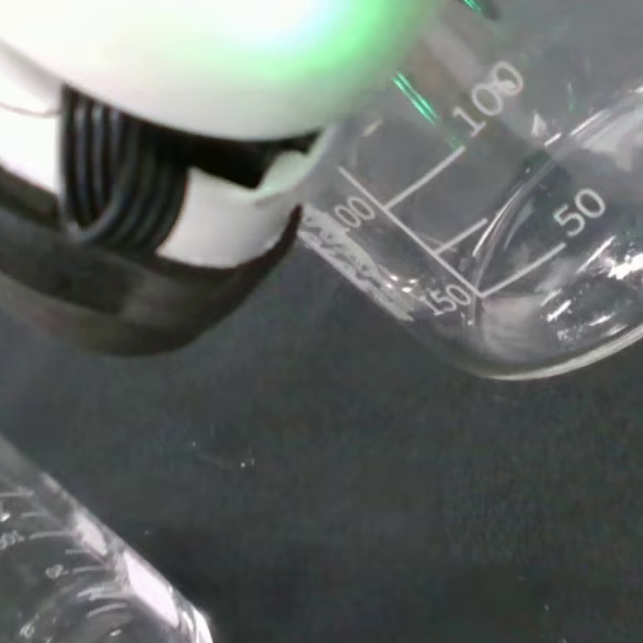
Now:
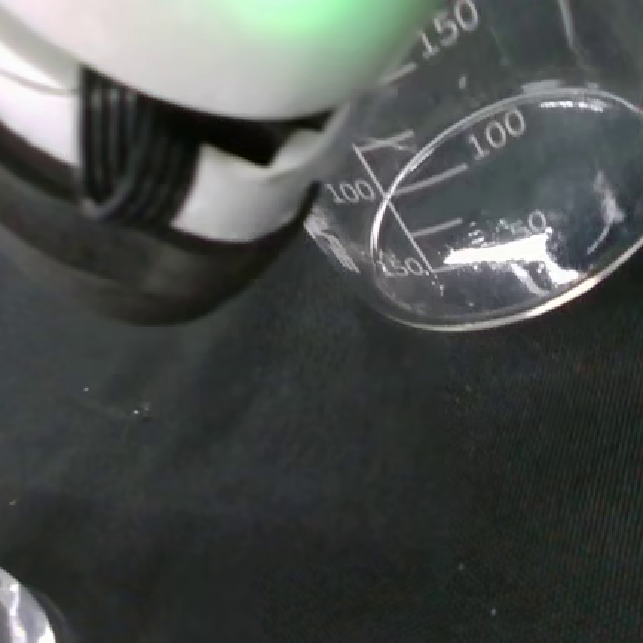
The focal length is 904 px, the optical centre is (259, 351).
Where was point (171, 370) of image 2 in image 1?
[269, 431]
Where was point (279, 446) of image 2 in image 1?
[372, 490]
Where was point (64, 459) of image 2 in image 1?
[185, 499]
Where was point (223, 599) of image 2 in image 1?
[343, 601]
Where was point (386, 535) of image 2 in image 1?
[466, 554]
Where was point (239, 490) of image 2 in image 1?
[344, 523]
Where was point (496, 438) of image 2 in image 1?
[540, 487]
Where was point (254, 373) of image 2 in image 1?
[342, 435]
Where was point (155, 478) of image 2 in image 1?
[270, 514]
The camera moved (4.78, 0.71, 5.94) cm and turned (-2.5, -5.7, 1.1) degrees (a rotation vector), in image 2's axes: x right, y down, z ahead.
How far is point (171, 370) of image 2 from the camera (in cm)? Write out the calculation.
Same point in image 1: (269, 431)
Lens distortion: small
With the camera's turn undone = (269, 431) rotated by (2.5, 5.7, -1.1) degrees = (360, 391)
Shift in x = 360 - 171 = 189 px
Pixels from centre = 360 - 259 = 101 px
Depth = (focal length · move right - pixels from centre · move ahead) / shift = (904 · 4.78 - 101 · 5.94) / 189 = (4321.12 - 599.94) / 189 = 3721.18 / 189 = 19.7 cm
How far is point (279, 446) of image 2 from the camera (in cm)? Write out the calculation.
Same point in image 1: (372, 490)
Lens distortion: small
With the camera's turn undone = (372, 490) rotated by (2.5, 5.7, -1.1) degrees = (466, 449)
Shift in x = 466 - 279 = 187 px
Pixels from centre = 466 - 259 = 207 px
Depth = (focal length · move right - pixels from centre · move ahead) / shift = (904 · 4.78 - 207 · 5.94) / 187 = (4321.12 - 1229.58) / 187 = 3091.54 / 187 = 16.5 cm
